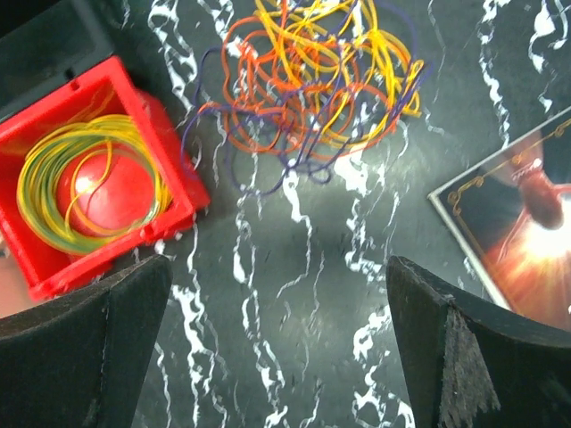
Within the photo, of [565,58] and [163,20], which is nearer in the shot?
[565,58]

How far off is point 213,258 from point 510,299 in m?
0.247

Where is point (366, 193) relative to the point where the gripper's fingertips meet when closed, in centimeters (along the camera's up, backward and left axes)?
(3.6, -17.6, -7.2)

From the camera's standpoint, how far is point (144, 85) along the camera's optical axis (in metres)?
0.345

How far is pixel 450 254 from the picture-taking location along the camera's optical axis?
31.9 cm

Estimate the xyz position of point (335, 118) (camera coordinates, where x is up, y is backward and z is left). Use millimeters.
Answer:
(80, -324, -42)

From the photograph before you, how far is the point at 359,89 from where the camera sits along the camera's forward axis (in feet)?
1.051

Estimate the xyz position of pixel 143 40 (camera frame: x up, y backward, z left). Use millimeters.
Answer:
(153, -343, 125)

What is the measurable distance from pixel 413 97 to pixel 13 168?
33.7 centimetres

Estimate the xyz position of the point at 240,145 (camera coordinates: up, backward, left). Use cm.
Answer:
(5.9, -33.5, 3.8)

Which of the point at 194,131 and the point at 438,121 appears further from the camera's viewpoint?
the point at 194,131

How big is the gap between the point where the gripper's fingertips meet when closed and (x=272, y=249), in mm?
189

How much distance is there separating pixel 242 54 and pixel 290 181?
11.6cm

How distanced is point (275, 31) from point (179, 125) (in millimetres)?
114

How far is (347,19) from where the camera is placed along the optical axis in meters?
0.319

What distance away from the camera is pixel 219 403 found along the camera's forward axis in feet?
1.157

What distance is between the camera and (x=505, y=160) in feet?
0.974

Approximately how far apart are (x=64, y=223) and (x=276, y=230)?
18.8cm

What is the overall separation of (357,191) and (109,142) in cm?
21.6

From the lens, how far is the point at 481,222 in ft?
0.981

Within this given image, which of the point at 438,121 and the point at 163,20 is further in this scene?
the point at 163,20

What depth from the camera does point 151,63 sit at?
0.343m

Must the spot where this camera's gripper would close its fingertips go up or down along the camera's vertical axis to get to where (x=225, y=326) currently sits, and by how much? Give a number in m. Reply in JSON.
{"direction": "down", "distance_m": 0.082}

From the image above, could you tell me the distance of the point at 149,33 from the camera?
1.122 ft

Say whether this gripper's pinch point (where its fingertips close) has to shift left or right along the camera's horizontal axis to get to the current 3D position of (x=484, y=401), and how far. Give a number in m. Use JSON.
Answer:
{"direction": "right", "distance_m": 0.042}
